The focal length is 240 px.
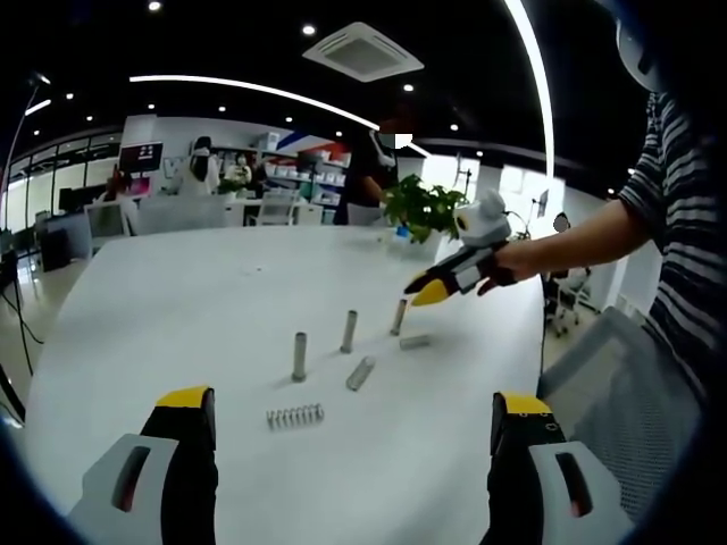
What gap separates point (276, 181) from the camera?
447.0 cm

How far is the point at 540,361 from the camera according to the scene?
0.324 m

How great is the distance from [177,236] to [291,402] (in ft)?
2.864

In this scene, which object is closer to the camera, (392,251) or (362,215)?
(392,251)

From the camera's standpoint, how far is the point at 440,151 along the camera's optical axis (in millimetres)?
4904

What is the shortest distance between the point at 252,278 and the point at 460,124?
4.985 m

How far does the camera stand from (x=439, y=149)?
16.086ft

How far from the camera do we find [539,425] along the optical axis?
6.1 centimetres

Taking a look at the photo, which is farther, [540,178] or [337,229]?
[540,178]

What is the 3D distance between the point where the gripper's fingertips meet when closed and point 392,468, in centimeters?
10.8

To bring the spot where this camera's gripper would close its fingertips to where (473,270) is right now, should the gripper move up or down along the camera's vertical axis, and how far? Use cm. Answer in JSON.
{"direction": "up", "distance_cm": 7.3}

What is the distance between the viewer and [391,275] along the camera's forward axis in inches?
25.80

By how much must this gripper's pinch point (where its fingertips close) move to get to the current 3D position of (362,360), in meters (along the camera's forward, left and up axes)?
(0.174, -0.002, -0.041)

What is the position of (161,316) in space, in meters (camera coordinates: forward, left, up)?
(0.279, 0.308, -0.054)

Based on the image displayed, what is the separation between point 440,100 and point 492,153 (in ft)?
6.312

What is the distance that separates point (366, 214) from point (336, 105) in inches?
150.44

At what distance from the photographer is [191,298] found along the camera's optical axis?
1.155ft

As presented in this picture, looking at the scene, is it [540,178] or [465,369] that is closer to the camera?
[465,369]

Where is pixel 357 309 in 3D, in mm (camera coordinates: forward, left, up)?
(431, 3, -51)

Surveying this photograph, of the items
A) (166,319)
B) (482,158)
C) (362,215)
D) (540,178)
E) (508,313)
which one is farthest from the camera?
(482,158)

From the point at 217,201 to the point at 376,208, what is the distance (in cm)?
97.3

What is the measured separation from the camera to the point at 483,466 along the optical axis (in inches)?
5.96

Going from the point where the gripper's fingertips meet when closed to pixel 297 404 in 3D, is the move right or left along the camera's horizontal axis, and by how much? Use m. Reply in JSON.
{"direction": "left", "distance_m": 0.064}

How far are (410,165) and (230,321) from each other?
603.6cm

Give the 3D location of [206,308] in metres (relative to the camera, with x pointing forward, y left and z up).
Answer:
(0.335, 0.250, -0.044)

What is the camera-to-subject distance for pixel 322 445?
169mm

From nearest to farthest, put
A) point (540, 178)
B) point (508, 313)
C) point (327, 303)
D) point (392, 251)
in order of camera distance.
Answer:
1. point (327, 303)
2. point (508, 313)
3. point (392, 251)
4. point (540, 178)
